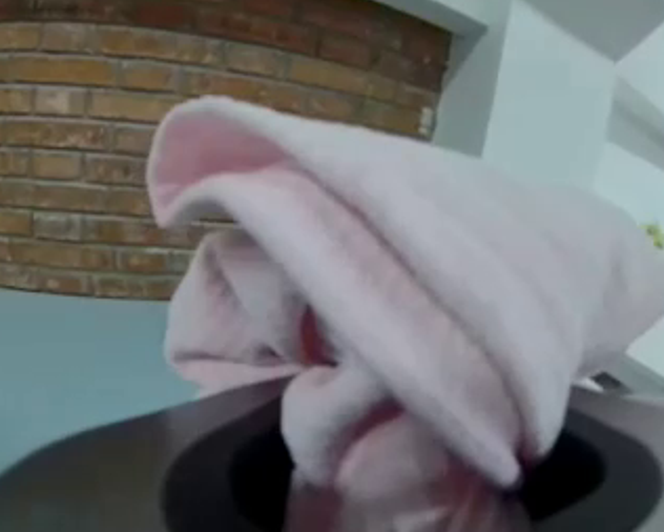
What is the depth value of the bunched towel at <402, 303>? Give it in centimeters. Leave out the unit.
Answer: 6.7
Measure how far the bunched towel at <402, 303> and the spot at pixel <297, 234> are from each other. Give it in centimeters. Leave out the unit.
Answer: 2.8
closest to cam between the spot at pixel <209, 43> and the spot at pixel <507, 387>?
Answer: spot at pixel <507, 387>
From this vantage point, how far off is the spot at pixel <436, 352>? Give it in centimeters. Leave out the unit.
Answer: 6.4
